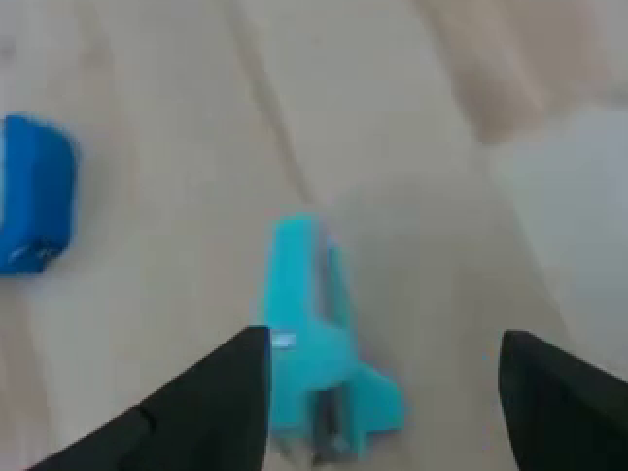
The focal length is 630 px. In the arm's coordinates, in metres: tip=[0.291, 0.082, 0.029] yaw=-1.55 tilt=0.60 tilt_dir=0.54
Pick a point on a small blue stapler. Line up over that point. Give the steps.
Small blue stapler: at (341, 417)
Going straight down, the gripper lands at: (413, 351)
Error right in the picture ≈ -0.014 m
Error up in the picture ≈ -0.014 m
Picture right, in the arm's axes = (cos(yaw), sin(yaw)) = (cos(-1.55), sin(-1.55)) = (0.021, -1.000)
Picture up, in the arm's axes = (-sin(yaw), cos(yaw)) = (1.000, 0.021)
Move = error right × picture right + error up × picture up = -0.014 × (0.021, -1.000) + (-0.014) × (1.000, 0.021) = (-0.014, 0.014) m
New position = tip + move = (0.291, 0.082) + (-0.014, 0.014) = (0.277, 0.096) m
Distance to move = √((-0.014)² + 0.014²) = 0.01980 m
Lined up before the move (within 0.02 m)? 0.01980 < 0.02, so yes
